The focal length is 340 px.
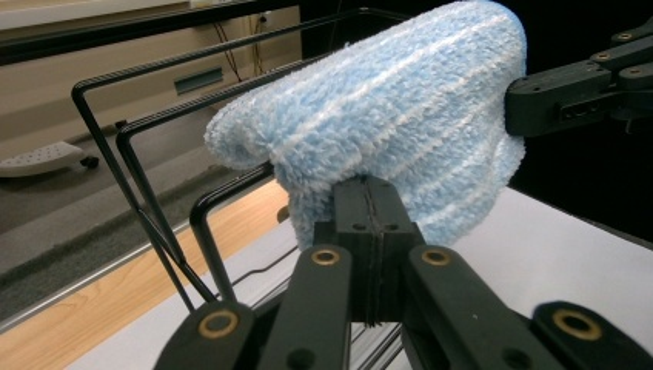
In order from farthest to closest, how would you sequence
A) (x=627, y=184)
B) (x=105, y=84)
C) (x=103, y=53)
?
(x=103, y=53), (x=627, y=184), (x=105, y=84)

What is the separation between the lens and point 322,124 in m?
0.092

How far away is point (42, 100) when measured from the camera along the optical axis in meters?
1.039

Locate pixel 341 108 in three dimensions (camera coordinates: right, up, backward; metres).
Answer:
(0.004, 0.022, -0.094)

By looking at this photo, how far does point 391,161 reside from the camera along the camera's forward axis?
0.108 meters

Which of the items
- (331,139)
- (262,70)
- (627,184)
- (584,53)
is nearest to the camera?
(331,139)

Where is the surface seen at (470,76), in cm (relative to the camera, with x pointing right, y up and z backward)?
(5.9, 4.5, -13.7)

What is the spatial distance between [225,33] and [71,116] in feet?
2.113

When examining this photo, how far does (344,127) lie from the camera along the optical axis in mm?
94

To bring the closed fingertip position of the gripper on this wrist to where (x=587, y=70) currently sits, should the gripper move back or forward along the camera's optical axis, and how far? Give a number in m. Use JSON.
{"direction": "forward", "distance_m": 0.043}

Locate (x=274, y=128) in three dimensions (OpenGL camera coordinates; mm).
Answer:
(-14, 15, -90)

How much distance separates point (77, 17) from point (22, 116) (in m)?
0.350

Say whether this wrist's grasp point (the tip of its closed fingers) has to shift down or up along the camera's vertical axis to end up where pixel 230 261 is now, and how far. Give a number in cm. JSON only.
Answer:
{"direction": "down", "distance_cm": 8.3}

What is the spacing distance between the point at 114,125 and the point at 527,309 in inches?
77.93

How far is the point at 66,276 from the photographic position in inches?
43.10

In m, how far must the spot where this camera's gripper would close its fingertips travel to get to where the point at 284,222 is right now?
0.341

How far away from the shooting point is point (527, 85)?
0.155m

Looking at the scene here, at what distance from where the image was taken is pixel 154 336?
322mm

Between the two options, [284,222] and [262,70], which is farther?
[262,70]

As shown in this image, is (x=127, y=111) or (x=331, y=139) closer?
(x=331, y=139)

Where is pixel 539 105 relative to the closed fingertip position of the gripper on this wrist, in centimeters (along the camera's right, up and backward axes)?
(8.7, 4.4, -3.7)

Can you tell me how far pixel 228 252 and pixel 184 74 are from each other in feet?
3.736

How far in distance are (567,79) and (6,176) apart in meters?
1.870

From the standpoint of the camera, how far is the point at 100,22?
102.3cm

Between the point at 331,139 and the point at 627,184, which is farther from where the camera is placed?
the point at 627,184

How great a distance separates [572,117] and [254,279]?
12.84 inches

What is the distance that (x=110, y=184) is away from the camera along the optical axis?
4.723ft
